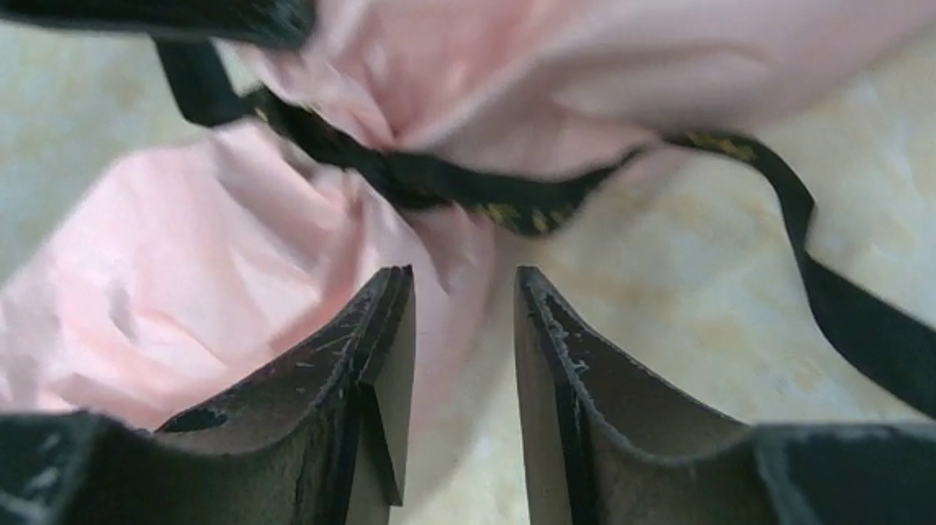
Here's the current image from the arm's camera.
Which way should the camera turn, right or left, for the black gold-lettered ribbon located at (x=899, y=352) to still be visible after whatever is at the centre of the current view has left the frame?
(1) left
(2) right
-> 2
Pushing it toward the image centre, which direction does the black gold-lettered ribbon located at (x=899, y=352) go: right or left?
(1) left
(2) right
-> 1
